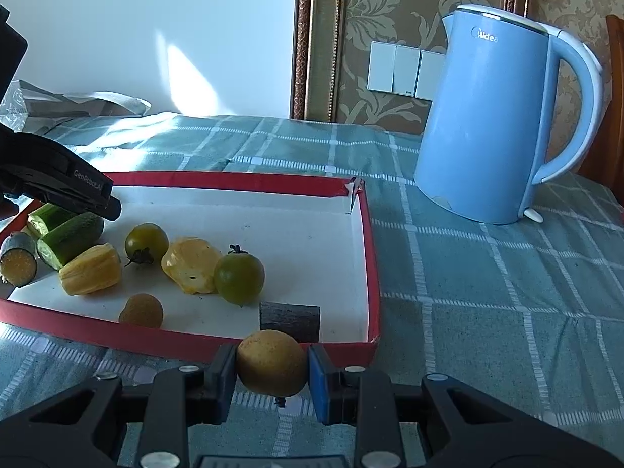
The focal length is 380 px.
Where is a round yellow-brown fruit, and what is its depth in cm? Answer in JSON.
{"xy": [272, 361], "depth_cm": 13.0}
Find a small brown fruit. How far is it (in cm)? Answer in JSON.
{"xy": [141, 311], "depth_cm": 22.6}
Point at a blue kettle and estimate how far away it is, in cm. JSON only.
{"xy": [491, 127], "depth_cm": 32.7}
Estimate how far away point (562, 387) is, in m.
0.203
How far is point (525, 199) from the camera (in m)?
0.355
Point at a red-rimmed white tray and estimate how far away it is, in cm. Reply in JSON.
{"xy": [174, 344], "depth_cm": 21.1}
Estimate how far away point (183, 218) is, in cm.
34.5
